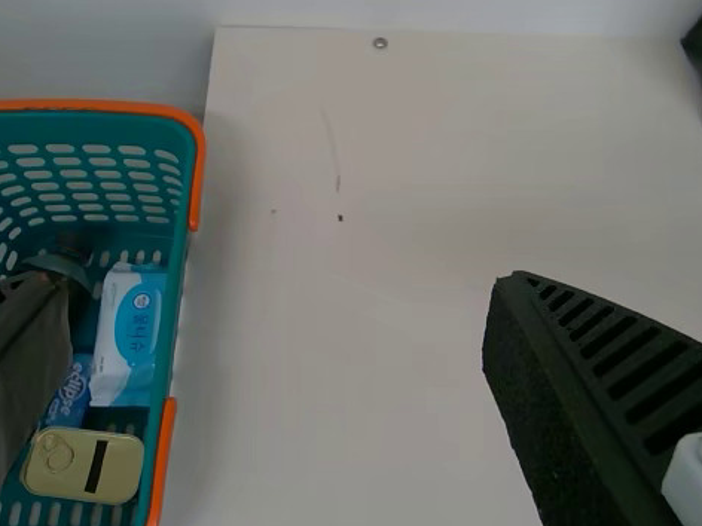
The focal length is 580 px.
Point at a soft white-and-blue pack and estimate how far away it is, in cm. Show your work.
Position in the image: (130, 317)
Edge pixels: (118, 406), (136, 264)
Apparent size = sqrt((136 - 118)^2 + (406 - 264)^2) = 143 px
Physical size: about 13.8 cm
Depth = focal length * physical size / apparent size = 580 * 13.8 / 143 = 56.0 cm
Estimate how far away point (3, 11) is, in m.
0.583
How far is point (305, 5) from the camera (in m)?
0.577
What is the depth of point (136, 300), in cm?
55.7
